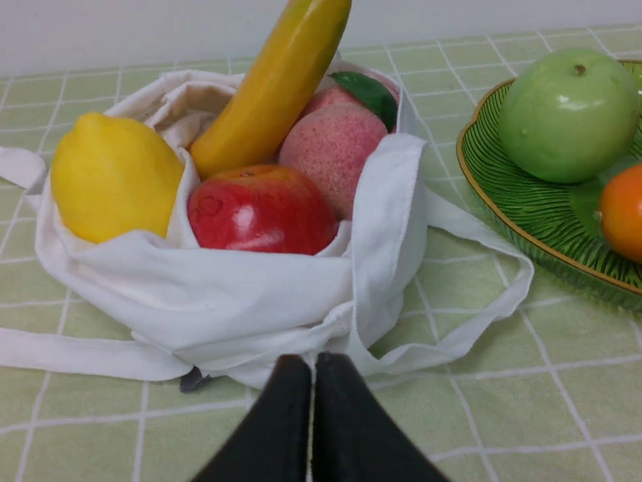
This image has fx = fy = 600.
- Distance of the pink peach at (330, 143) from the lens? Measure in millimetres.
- 294mm
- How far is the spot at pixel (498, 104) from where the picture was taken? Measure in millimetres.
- 408mm
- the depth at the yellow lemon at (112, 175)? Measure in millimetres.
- 268mm
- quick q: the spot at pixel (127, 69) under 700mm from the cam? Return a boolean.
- true
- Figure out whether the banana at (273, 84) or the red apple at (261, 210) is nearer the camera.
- the red apple
